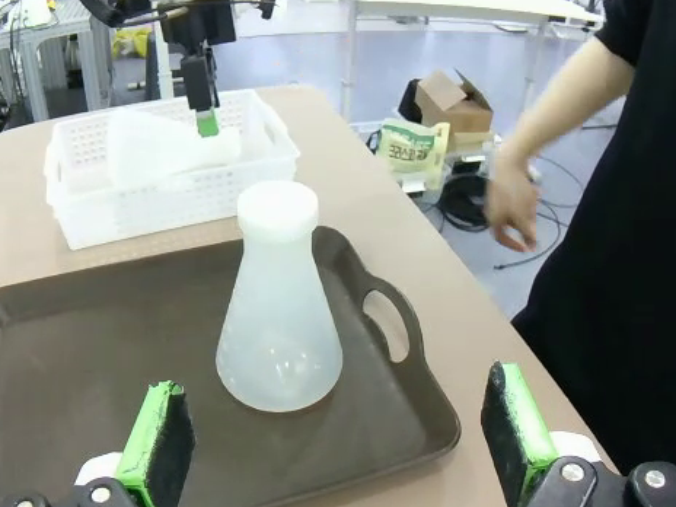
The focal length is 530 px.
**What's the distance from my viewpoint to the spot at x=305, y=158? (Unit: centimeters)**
The spot at x=305, y=158 sits about 72.7 cm away.

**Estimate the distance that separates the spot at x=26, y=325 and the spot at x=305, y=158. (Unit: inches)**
~16.8 in

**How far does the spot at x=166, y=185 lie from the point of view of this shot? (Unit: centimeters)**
Estimated at 54.1 cm.

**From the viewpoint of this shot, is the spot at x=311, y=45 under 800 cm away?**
Yes.

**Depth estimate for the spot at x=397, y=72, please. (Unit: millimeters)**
Looks like 3549 mm.

